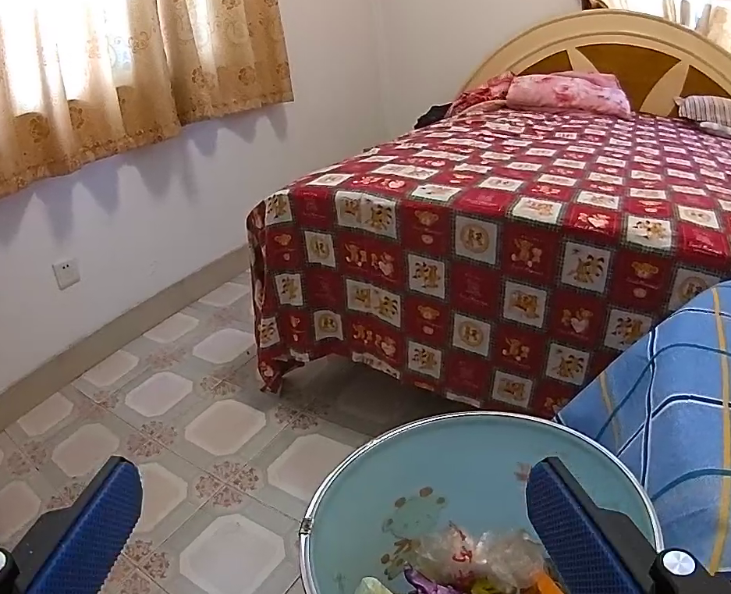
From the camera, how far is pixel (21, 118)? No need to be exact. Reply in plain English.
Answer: Pixel (21, 118) is at a depth of 43in.
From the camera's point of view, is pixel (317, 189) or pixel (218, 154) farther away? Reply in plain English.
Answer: Of pixel (218, 154) and pixel (317, 189), the more distant from the viewpoint is pixel (218, 154).
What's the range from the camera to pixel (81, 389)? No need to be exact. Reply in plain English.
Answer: Pixel (81, 389) sits 55in from the camera.
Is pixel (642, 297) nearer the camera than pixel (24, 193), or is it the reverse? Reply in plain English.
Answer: Between pixel (24, 193) and pixel (642, 297), the nearer to the camera turns out to be pixel (642, 297).
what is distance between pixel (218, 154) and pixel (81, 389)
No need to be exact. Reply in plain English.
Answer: From pixel (218, 154) to pixel (81, 389) it is 43in.
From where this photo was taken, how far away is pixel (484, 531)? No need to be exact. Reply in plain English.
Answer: Pixel (484, 531) lies at roughly 15in from the camera.
